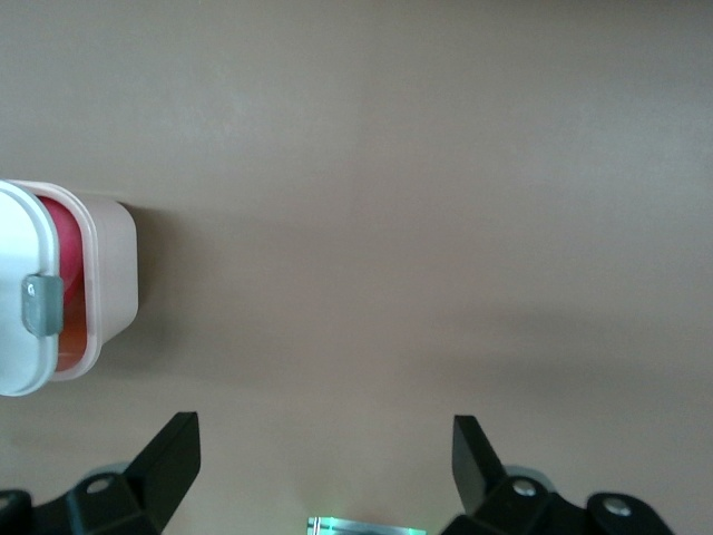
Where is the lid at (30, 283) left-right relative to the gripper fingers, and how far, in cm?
33 cm left.
